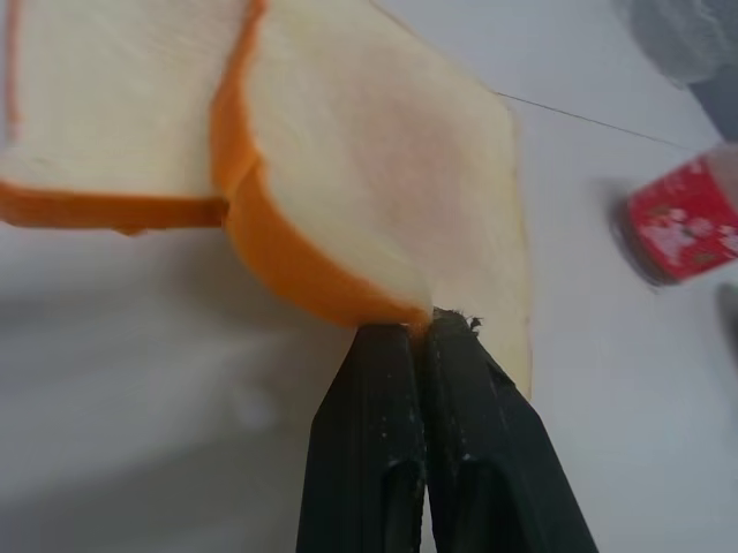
The z-distance from the camera to pixel (49, 432) is 9 cm.
Taking depth into account, pixel (49, 432) and pixel (348, 146) are 9 cm apart.
A straight line from pixel (392, 157) to pixel (290, 290) would be 6 cm long.
From the lens, pixel (290, 290) is about 9 cm away.
From the viewpoint of this photo, pixel (348, 146) is 12 cm away.
The range from the camera to pixel (502, 332) is 13 cm.
For pixel (346, 286) versus pixel (392, 157), closer to the camera is pixel (346, 286).
Measured from the camera, pixel (317, 265) is 9 cm away.
